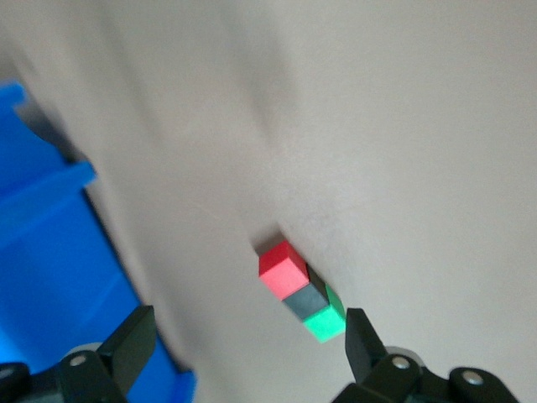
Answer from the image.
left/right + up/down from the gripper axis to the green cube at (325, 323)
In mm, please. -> You'd move 62 mm right and 63 mm down.
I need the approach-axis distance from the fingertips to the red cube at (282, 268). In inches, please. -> Roughly 4.8 in.
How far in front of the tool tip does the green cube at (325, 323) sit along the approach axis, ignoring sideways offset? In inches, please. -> About 5.5 in.
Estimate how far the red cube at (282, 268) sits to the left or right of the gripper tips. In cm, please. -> That's 2.0 cm right.
